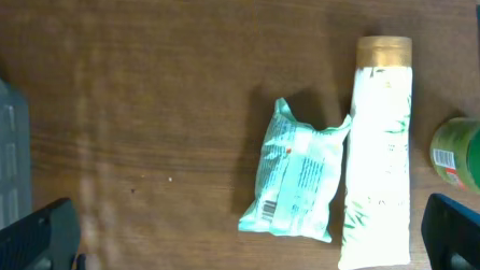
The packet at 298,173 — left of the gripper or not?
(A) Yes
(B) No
(B)
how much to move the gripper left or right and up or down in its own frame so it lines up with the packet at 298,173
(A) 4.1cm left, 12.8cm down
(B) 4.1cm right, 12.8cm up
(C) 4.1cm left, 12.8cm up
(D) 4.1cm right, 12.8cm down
(D)
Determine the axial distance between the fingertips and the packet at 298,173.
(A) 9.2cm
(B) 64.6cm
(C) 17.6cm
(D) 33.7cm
(C)
